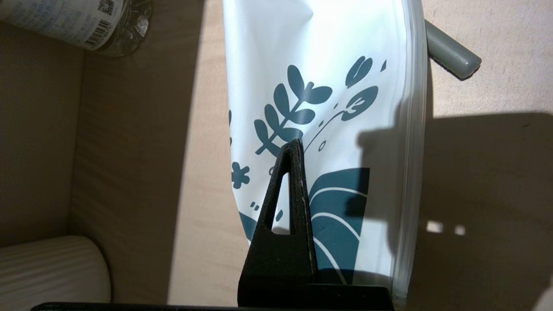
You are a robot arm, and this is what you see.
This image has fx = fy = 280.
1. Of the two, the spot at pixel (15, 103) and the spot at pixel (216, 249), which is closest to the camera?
the spot at pixel (216, 249)
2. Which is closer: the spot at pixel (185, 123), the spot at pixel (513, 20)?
the spot at pixel (513, 20)
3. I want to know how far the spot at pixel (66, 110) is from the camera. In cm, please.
25.6 centimetres
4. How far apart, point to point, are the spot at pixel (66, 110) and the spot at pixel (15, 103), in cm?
3.7 centimetres
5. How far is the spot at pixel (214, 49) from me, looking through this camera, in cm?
18.3 centimetres
